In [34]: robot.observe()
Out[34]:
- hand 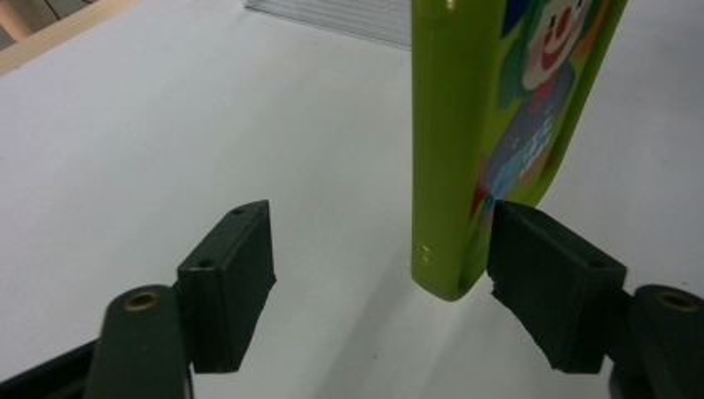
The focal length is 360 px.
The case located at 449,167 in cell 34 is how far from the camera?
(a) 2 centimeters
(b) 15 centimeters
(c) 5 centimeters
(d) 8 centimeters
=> (d)
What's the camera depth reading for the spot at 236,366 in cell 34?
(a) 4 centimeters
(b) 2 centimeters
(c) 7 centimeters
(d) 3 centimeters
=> (c)
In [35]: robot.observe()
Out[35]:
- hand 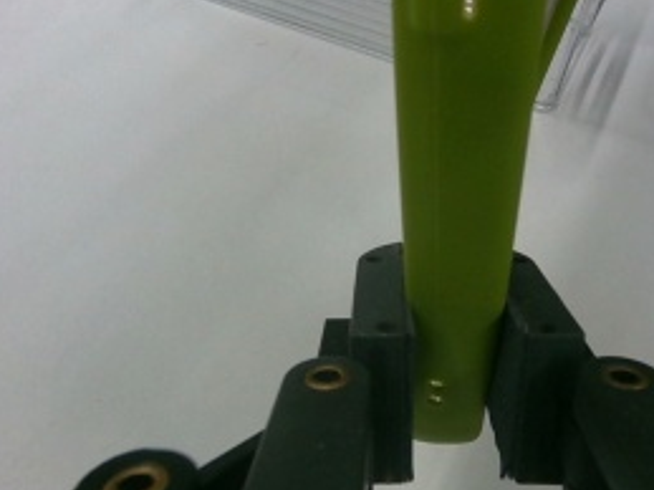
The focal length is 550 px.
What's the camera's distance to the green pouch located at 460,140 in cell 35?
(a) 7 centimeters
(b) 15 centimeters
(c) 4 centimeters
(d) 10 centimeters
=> (a)
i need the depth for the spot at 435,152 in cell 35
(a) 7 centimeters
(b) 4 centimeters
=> (a)
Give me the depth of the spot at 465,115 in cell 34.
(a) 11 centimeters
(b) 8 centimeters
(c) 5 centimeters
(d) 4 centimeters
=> (b)
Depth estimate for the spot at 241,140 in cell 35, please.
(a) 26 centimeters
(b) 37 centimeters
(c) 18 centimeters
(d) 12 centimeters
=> (a)
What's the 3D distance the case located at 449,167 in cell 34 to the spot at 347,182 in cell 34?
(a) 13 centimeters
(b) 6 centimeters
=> (a)
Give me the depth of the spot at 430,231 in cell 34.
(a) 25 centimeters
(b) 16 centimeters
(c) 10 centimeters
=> (c)
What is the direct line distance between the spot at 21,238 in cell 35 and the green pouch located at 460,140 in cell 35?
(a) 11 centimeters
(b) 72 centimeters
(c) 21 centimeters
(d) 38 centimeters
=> (c)
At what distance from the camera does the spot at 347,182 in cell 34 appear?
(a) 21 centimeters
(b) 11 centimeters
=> (a)
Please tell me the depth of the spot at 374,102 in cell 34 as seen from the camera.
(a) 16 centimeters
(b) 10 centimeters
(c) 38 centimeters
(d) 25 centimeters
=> (d)
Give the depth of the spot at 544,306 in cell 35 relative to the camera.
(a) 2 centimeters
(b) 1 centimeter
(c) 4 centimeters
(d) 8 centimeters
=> (d)
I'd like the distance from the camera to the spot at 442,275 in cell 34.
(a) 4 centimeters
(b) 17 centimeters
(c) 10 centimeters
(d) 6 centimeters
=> (c)
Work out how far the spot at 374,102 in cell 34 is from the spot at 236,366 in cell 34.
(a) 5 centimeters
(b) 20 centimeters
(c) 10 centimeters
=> (b)
